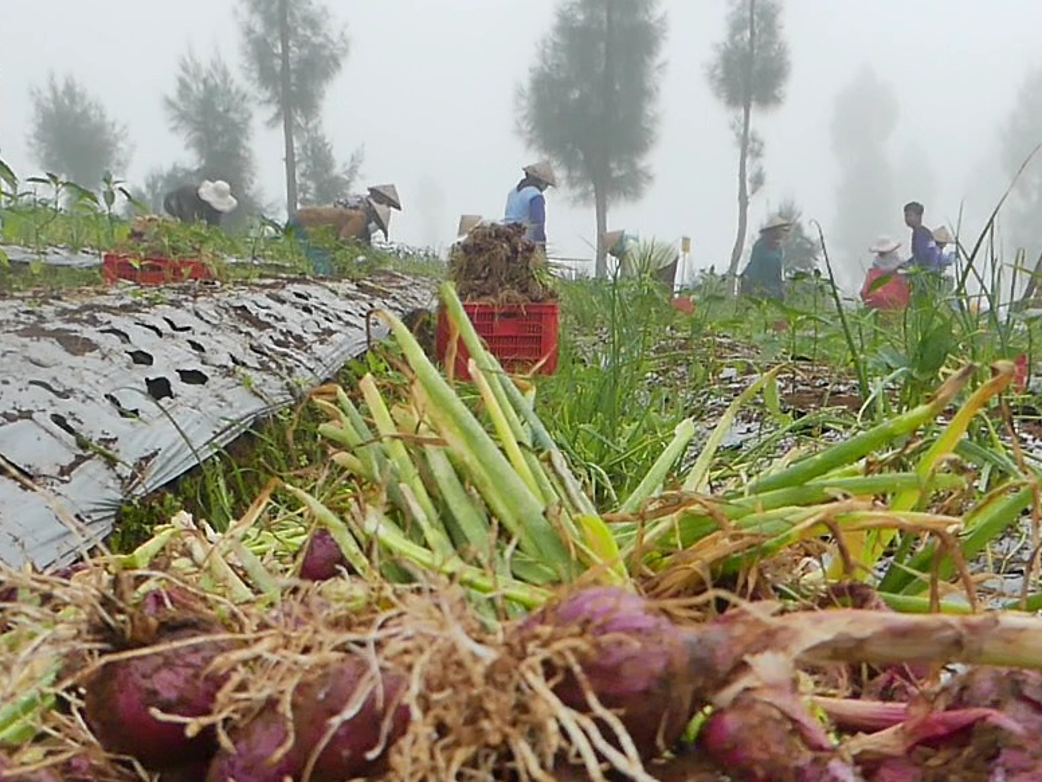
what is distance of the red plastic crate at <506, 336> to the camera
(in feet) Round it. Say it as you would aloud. sixteen feet
